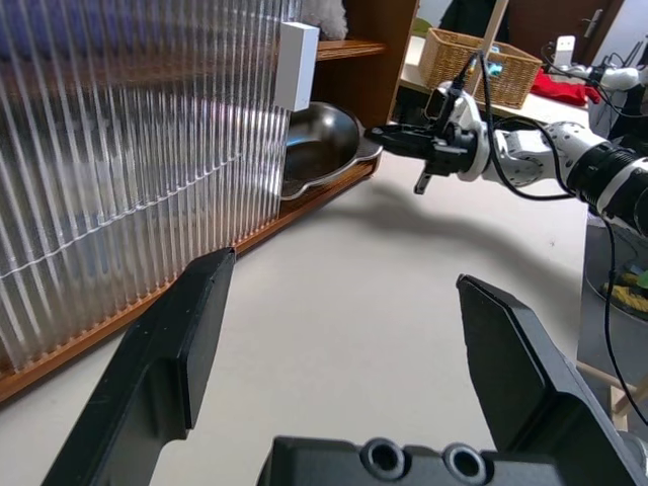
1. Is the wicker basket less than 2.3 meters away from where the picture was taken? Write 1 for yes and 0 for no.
1
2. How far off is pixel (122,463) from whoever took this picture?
0.060 meters
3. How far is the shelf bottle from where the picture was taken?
I'd need a view that shows the shelf bottle, and this one doesn't.
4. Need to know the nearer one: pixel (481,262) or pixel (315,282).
pixel (315,282)
